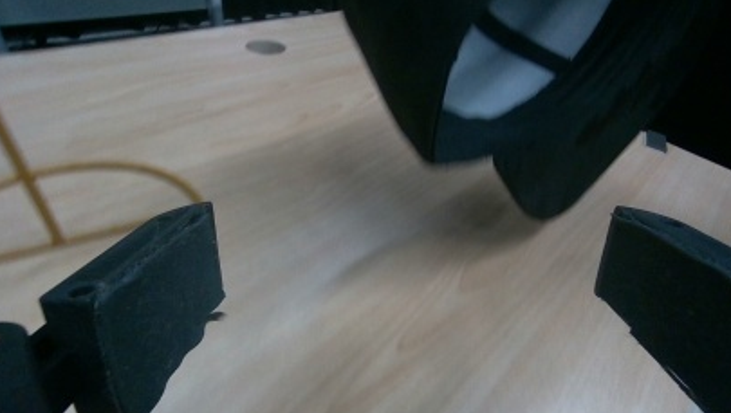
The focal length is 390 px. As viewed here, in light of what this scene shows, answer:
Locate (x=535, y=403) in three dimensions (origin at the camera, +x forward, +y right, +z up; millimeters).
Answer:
(193, 85, -98)

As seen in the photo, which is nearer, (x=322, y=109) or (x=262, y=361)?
(x=262, y=361)

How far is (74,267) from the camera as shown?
0.220 m

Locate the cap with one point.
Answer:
(567,105)

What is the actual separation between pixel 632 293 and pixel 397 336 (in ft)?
0.483

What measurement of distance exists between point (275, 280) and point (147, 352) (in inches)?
6.62

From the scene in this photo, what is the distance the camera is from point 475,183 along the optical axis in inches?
13.05

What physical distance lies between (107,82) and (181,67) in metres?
0.074

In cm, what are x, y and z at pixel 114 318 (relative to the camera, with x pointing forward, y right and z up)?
(5.7, -3.6, -1.6)

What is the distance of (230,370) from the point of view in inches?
7.40

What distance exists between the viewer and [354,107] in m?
0.407

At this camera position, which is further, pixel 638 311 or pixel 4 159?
pixel 4 159

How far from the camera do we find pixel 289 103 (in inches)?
15.59

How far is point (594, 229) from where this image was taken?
0.995ft

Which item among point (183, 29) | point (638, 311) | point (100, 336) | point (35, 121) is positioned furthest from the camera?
point (183, 29)

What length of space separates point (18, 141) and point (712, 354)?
40.4 cm

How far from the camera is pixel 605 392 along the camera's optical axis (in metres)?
0.202

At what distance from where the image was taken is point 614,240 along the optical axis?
0.279 ft
